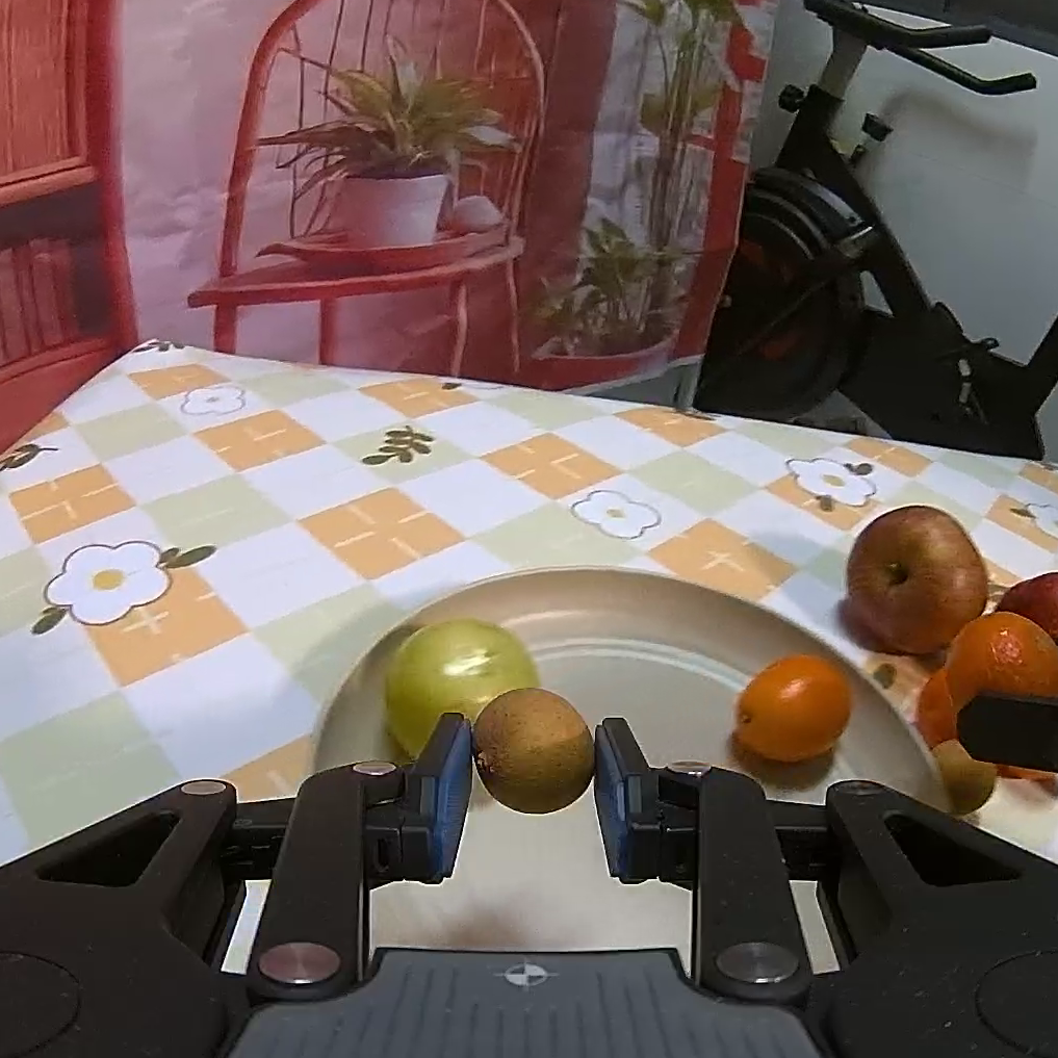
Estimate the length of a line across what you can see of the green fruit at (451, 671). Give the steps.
Physical size ≈ 4.4 cm
Edges: (385, 713), (510, 635)
Size in the image = √((510 - 385)² + (713 - 635)²) = 147 px
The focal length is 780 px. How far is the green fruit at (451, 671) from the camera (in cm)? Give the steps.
Distance from the camera = focal length · physical size / size in the image = 780 · 4.4 / 147 = 23.3 cm
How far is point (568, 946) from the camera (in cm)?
19.0
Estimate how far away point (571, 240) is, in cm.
102.7
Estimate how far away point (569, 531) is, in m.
0.362
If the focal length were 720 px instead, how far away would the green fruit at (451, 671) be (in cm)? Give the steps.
Distance from the camera = focal length · physical size / size in the image = 720 · 4.4 / 147 = 21.6 cm
